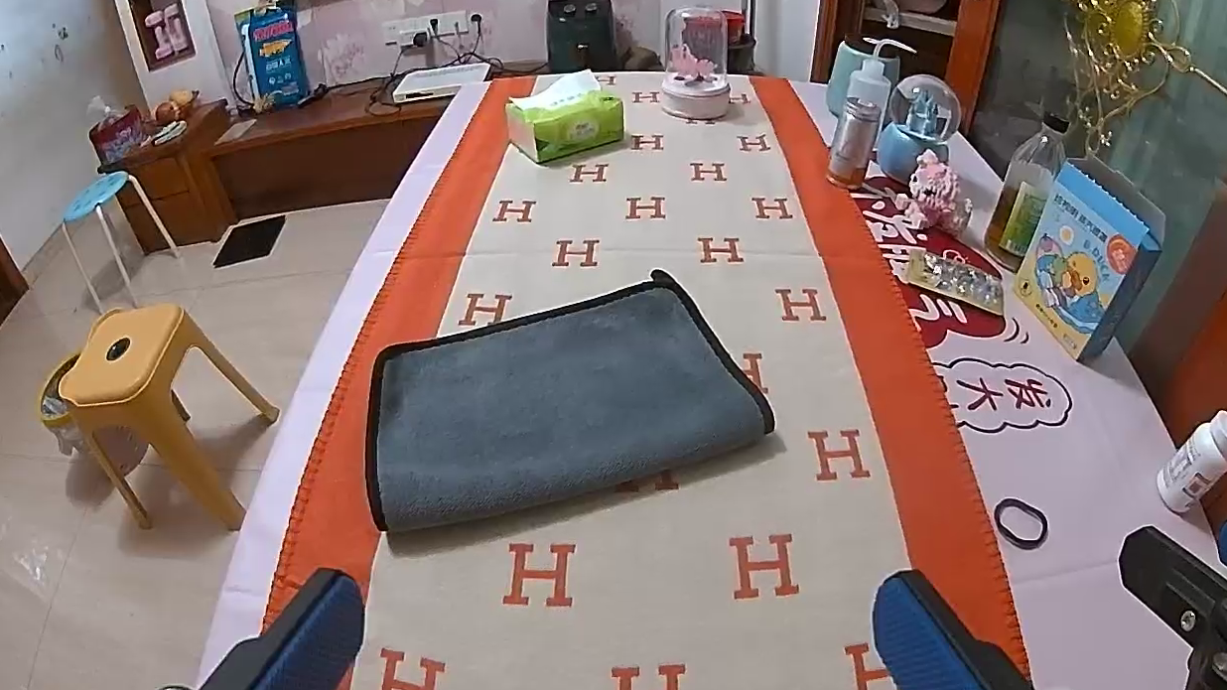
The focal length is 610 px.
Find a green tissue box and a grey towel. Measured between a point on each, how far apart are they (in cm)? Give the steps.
Green tissue box: at (574, 117), depth: about 73.0 cm
Grey towel: at (607, 390), depth: about 47.9 cm
Offset across the image: about 36.2 cm
Depth offset = 73.0 - 47.9 = 25.1 cm
Straight-line distance = sqrt(offset across the image^2 + depth offset^2) = sqrt(36.2^2 + 25.1^2) = 44.1 cm
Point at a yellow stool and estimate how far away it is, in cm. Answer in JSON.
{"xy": [121, 381], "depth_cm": 94.4}
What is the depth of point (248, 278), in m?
1.867
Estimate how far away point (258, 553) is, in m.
0.399
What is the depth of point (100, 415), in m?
0.947
